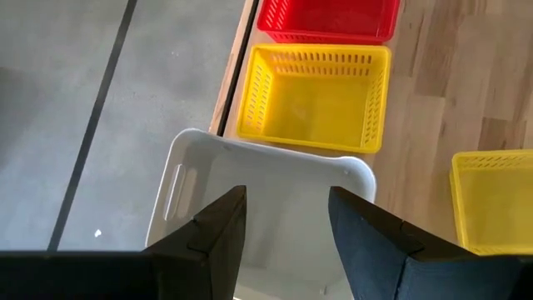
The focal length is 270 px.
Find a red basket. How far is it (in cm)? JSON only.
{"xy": [327, 19], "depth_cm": 37.5}
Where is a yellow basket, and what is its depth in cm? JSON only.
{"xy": [315, 98], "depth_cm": 35.4}
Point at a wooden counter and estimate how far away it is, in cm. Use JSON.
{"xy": [466, 75], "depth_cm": 33.9}
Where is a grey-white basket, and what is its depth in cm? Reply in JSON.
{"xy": [259, 187], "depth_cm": 34.4}
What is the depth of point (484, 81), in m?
0.333
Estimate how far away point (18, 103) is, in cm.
181.1
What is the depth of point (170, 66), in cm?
152.0
